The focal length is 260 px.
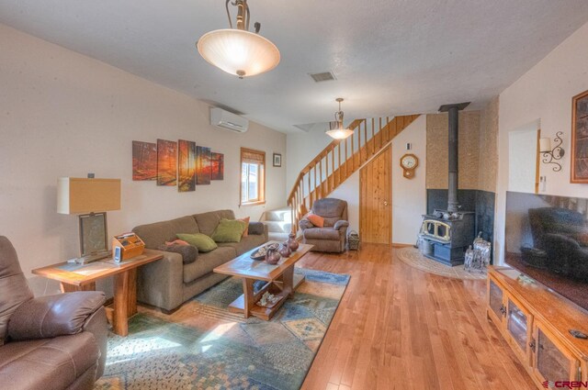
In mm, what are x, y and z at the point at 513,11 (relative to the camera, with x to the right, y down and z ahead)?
(1595, -1337, 1883)

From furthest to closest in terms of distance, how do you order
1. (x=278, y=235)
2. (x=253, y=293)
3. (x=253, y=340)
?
(x=278, y=235)
(x=253, y=293)
(x=253, y=340)

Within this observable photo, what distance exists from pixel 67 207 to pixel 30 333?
1.02 m

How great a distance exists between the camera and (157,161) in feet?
11.2

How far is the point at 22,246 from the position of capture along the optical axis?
7.34 ft

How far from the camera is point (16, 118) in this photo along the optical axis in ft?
7.16

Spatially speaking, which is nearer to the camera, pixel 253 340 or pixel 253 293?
pixel 253 340

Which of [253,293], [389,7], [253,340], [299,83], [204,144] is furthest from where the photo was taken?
[204,144]

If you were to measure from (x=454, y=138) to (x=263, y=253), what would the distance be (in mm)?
3847

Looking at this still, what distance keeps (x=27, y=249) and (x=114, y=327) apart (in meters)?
1.02

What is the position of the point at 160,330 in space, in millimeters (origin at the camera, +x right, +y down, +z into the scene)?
(-1228, 1249, 2377)

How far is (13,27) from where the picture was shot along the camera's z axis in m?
2.13

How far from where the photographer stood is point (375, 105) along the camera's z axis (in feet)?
14.1

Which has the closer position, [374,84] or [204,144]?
[374,84]

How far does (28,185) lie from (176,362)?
199 cm

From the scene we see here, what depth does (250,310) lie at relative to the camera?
8.70 feet

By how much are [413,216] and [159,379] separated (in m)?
5.03

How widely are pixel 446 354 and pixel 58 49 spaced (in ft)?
14.3

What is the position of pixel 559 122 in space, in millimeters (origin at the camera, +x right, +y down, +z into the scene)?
(2366, -648, 2309)

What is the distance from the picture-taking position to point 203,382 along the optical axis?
1.79 m

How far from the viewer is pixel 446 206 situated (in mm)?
5121

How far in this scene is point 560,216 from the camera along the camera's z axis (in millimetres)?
1869
